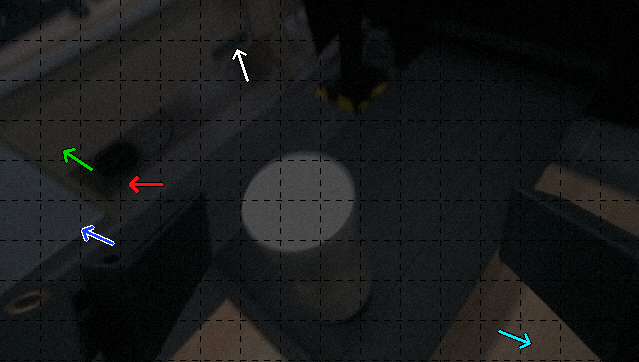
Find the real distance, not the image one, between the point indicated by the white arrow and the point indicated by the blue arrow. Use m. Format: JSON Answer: {"answer_m": 1.35}
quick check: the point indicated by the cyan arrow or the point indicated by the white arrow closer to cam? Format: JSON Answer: {"answer": "point indicated by the cyan arrow"}
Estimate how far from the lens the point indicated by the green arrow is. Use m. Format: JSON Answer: {"answer_m": 1.57}
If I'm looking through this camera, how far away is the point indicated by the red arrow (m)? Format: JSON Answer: {"answer_m": 1.99}
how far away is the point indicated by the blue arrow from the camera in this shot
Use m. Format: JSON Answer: {"answer_m": 1.78}
